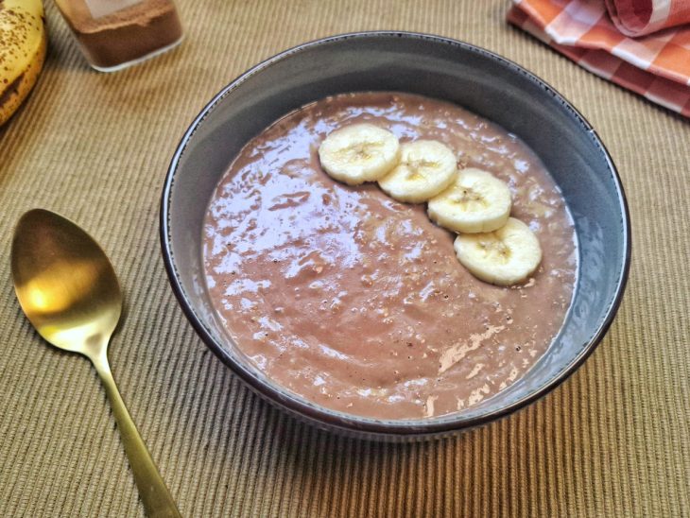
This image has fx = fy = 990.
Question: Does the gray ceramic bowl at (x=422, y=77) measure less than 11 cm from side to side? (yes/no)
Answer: No

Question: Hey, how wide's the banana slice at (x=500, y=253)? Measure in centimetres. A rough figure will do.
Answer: 3 cm

